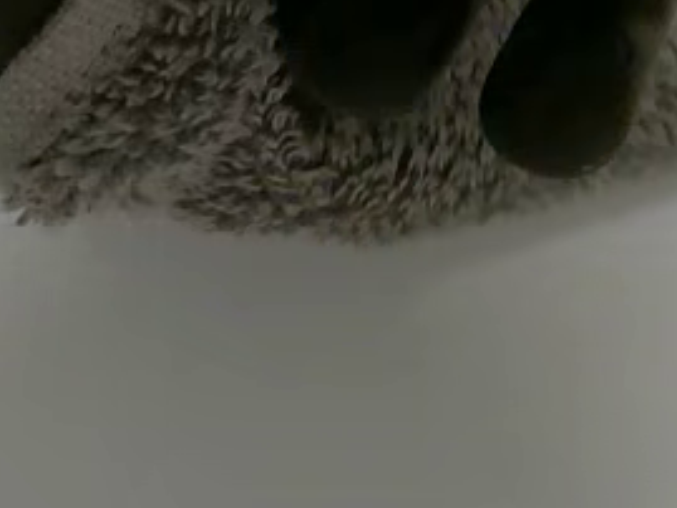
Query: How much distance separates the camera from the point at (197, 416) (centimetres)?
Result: 19.3
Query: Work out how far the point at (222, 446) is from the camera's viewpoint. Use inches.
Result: 7.6
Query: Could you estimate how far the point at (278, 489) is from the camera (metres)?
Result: 0.193
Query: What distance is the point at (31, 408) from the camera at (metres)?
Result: 0.189
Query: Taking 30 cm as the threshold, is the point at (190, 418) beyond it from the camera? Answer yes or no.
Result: no
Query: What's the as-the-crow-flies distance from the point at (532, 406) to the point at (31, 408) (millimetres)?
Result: 97
